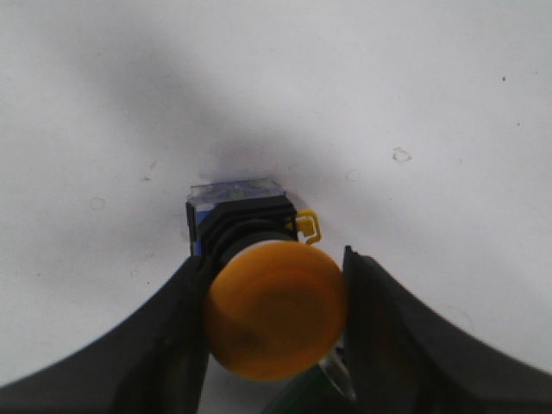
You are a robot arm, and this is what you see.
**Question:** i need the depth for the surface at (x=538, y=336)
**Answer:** 23.9 centimeters

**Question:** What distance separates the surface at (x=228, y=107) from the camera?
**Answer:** 16.2 centimeters

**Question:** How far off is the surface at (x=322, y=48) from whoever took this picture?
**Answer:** 16.4 centimeters

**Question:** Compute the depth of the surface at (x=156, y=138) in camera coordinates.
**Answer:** 16.0 centimeters

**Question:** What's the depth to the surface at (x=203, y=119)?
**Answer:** 16.2 centimeters

